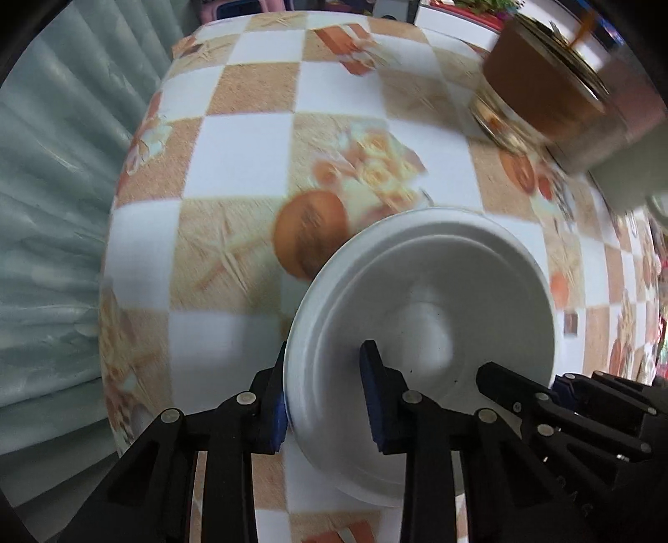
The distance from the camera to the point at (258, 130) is 14.0cm.
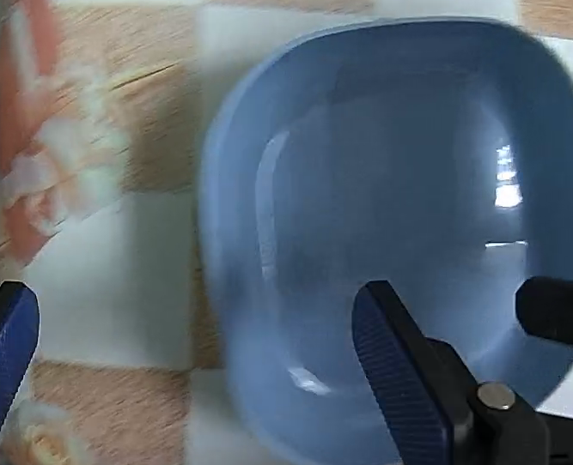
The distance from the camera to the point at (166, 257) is 19.0cm.
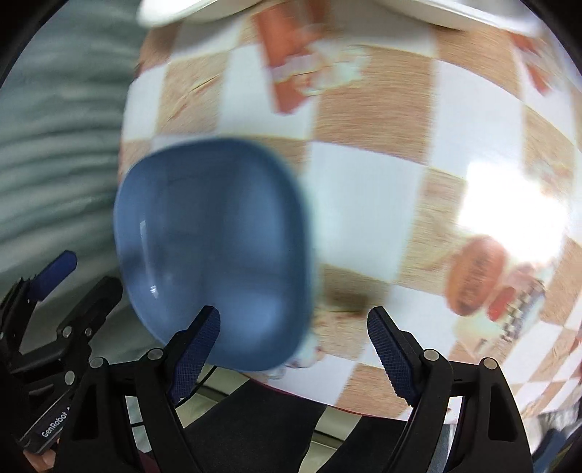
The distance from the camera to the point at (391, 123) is 11.8cm.
